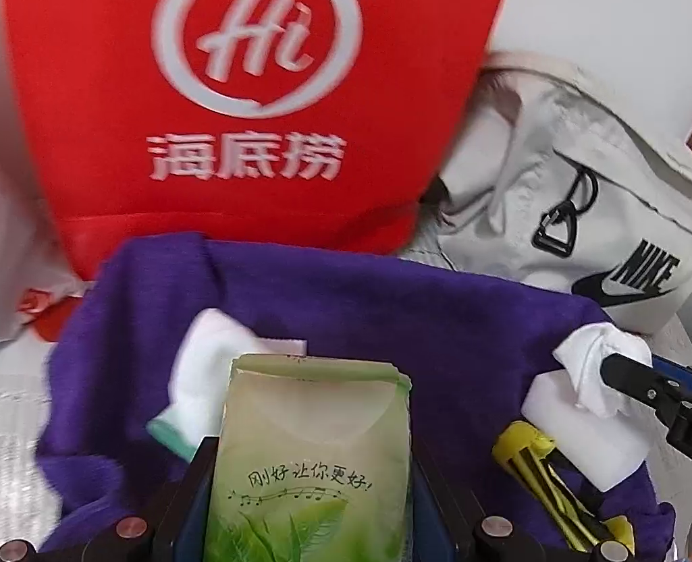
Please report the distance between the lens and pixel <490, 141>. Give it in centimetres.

Roughly 25.5 centimetres from the viewpoint.

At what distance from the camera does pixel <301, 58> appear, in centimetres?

It's about 16.4 centimetres away.

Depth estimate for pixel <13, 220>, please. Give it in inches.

It's about 7.0 inches away.

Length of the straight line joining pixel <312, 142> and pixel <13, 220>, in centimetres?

Around 17.3 centimetres.

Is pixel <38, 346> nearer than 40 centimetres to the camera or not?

yes

